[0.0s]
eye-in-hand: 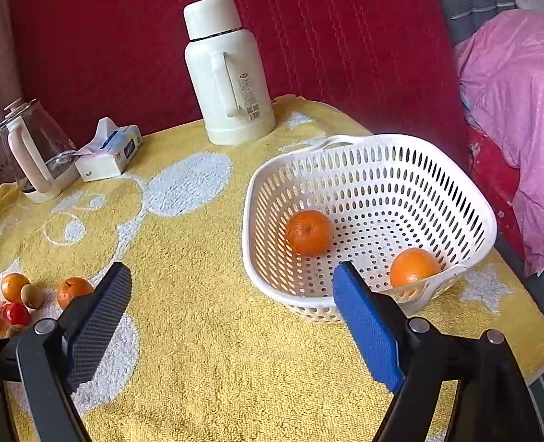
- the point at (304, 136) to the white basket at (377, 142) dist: 20.5 cm
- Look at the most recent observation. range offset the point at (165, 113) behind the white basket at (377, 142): 69.6 cm
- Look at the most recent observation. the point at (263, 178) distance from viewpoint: 24.9 cm
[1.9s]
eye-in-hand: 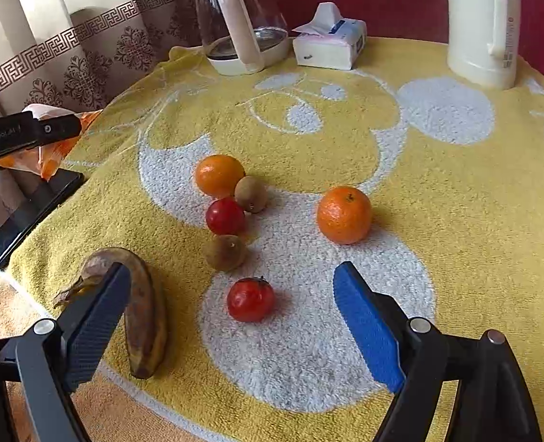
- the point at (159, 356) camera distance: 15.9 cm
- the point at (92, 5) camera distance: 52.2 cm
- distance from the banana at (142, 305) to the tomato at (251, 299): 6.8 cm
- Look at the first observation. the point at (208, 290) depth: 24.9 cm
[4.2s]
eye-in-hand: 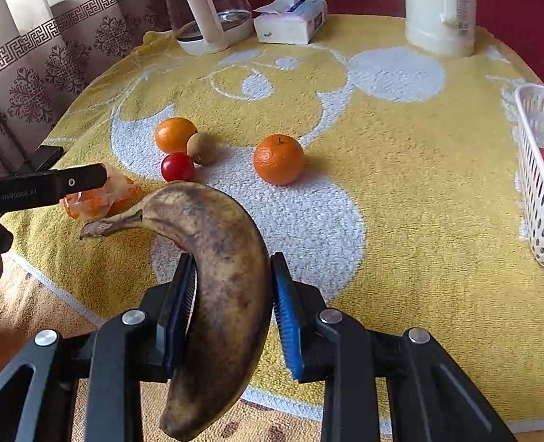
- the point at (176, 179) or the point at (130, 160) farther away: the point at (130, 160)
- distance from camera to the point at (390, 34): 38.7 cm
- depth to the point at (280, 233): 20.6 cm
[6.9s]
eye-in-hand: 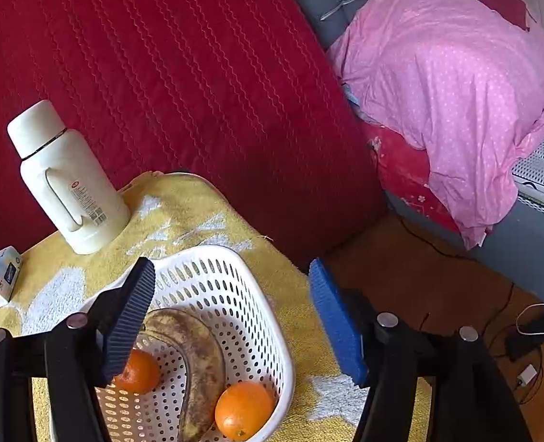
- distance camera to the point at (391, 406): 5.3 cm
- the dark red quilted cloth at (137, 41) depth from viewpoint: 76.1 cm
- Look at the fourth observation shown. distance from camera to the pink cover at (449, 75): 67.9 cm
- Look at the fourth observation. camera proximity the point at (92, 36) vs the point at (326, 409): the point at (326, 409)
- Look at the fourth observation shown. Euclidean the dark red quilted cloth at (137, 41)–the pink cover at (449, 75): 99.1 cm
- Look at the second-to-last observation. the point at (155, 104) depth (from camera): 35.7 cm
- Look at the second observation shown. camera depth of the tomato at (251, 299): 16.9 cm
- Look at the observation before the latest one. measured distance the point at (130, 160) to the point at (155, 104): 11.5 cm
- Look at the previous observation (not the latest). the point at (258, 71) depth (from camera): 34.9 cm
